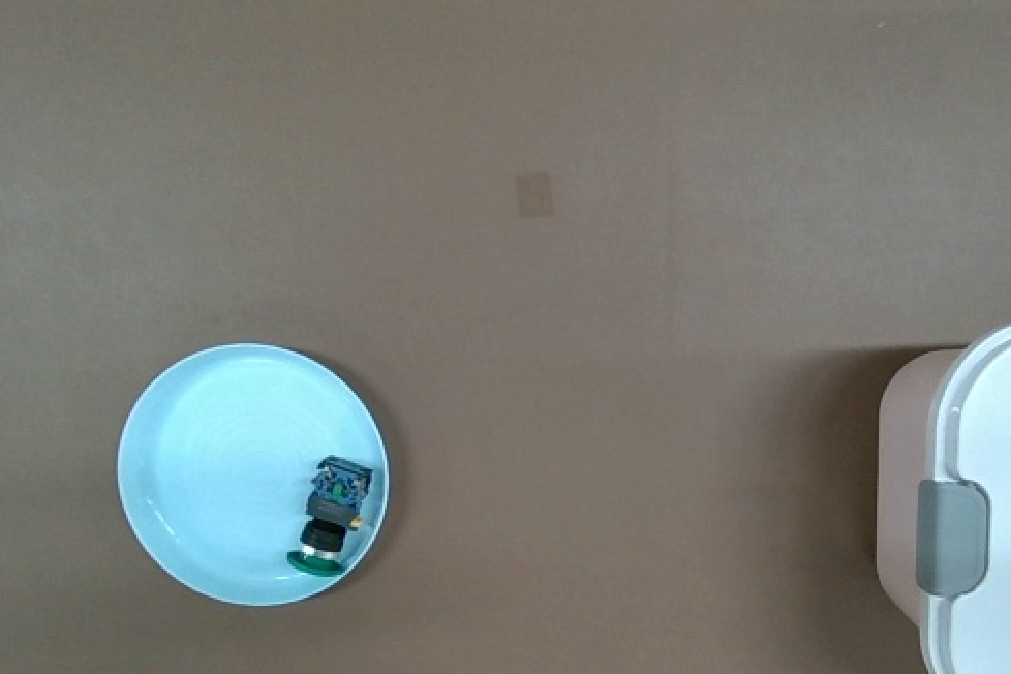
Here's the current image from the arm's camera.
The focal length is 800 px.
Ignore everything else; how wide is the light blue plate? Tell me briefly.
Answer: Around 18.3cm, I'd say.
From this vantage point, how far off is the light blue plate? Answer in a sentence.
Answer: That's 56.3cm.
